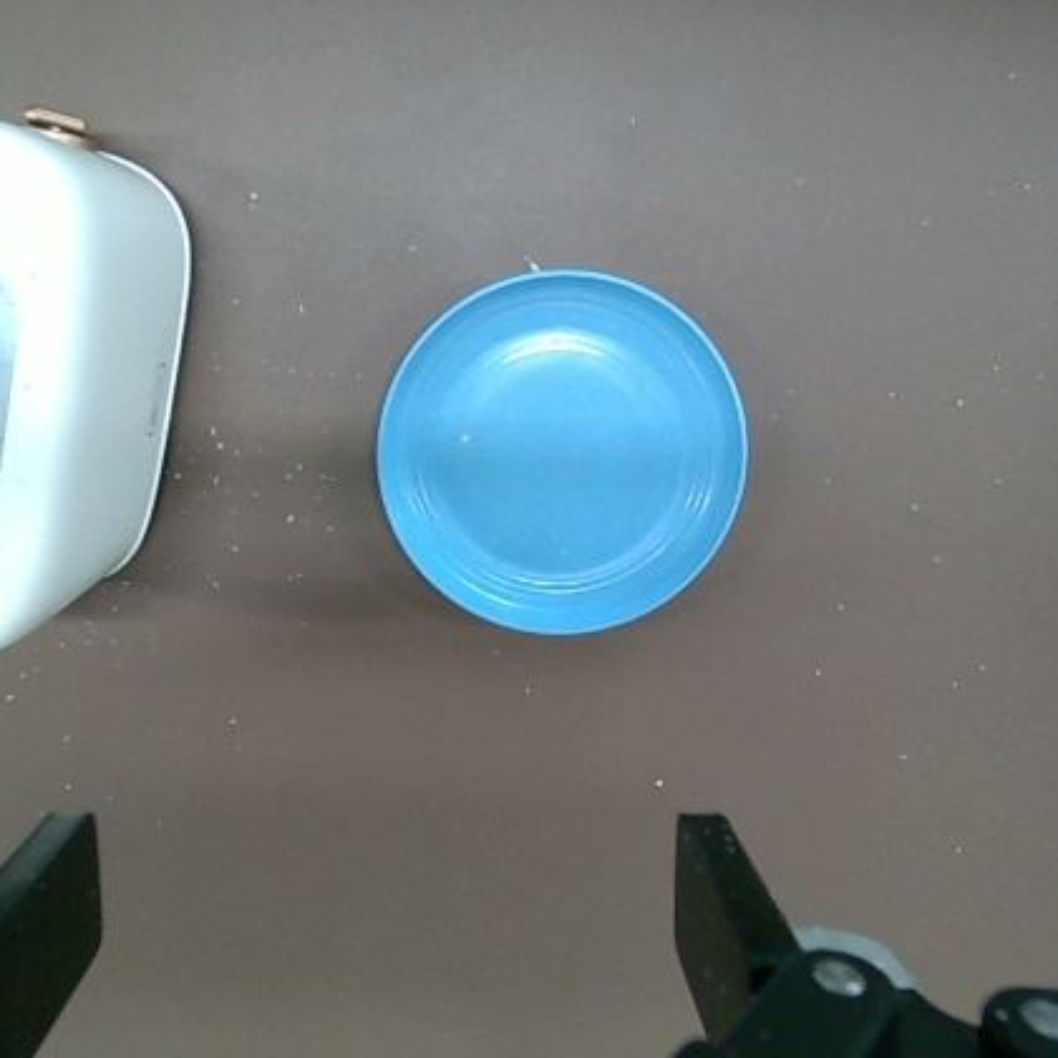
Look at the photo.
From the camera, how far is the blue plate (centimetres)? Reply in plain English.
In this image, the depth of the blue plate is roughly 54.0 centimetres.

I'm curious how wide the blue plate is. Report lengths in centimetres. Reply in plain English.
From the image, the width of the blue plate is estimated at 19.7 centimetres.

